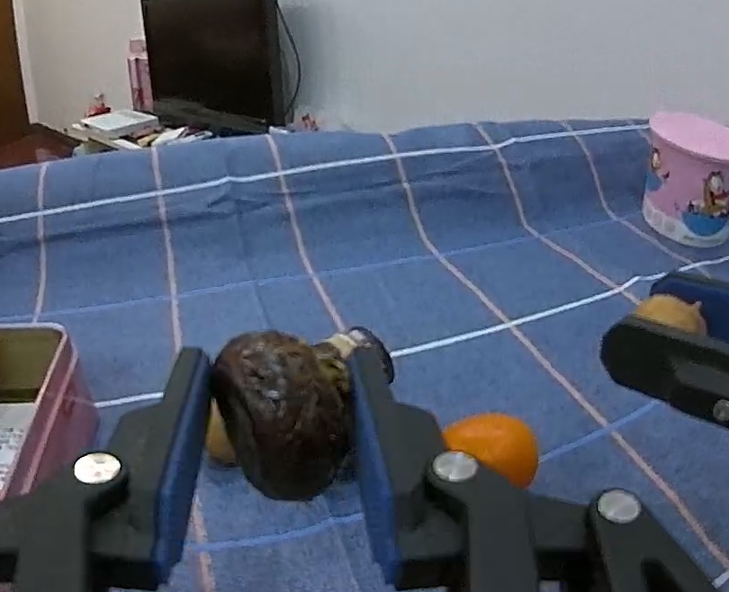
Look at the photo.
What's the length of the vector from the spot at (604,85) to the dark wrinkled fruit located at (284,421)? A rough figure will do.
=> Approximately 46 in
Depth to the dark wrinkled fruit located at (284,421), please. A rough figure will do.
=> Approximately 4 in
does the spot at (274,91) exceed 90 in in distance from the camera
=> No
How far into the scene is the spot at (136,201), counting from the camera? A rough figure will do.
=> Approximately 14 in
